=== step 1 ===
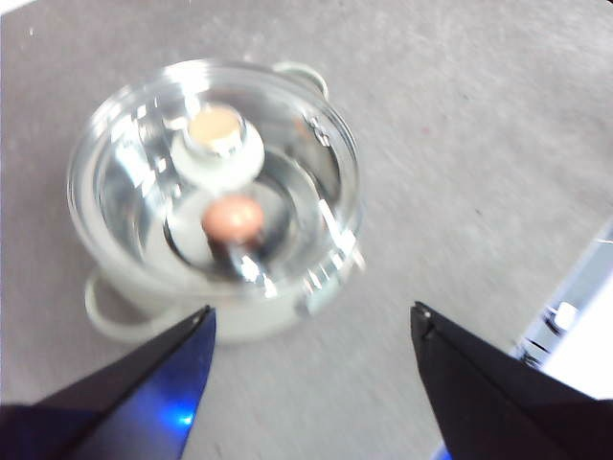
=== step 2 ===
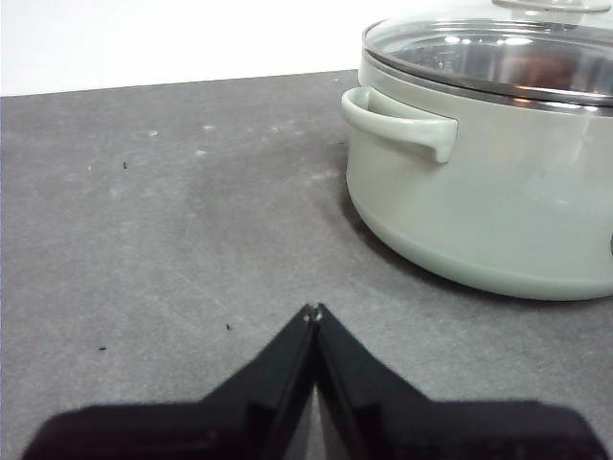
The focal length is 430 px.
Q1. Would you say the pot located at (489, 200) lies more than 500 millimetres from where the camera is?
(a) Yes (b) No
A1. b

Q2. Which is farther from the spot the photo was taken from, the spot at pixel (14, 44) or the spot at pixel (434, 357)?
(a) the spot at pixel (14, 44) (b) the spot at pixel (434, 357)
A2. a

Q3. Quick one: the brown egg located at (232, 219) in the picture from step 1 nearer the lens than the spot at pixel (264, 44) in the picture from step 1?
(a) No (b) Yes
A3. b

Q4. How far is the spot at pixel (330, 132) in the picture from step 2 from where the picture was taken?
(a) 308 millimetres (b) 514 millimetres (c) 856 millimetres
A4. b

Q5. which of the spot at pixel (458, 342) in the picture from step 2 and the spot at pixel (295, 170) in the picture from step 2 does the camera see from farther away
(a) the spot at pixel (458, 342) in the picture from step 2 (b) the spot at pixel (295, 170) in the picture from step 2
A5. b

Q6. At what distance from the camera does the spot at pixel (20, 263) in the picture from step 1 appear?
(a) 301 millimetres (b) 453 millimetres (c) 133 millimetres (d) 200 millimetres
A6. b

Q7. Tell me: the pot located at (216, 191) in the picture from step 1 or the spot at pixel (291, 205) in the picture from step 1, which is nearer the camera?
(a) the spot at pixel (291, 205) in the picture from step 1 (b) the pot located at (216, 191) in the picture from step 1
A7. b

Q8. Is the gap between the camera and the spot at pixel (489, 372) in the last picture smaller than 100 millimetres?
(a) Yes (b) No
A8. b

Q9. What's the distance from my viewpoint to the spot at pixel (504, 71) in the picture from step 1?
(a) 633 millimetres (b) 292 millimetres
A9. a

